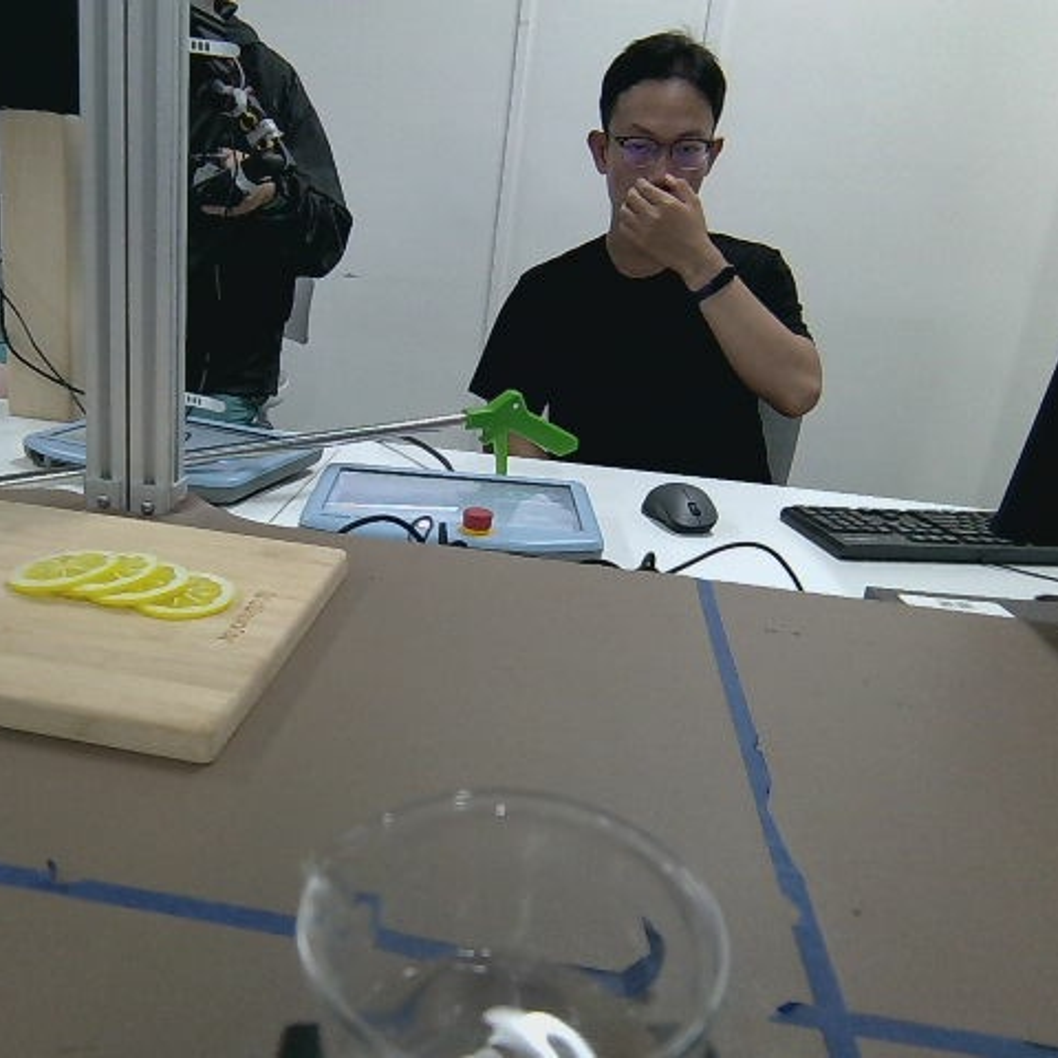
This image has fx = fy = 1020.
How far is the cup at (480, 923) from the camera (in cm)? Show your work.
True size ≈ 14.9 cm
Edges: (298, 923), (721, 923)
Apparent size = 721 - 298 = 423 px
Distance = focal length × true size / apparent size = 1020 × 14.9 / 423 = 35.9 cm
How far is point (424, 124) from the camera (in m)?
2.46
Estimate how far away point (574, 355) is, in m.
1.65
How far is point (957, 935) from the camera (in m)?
0.37
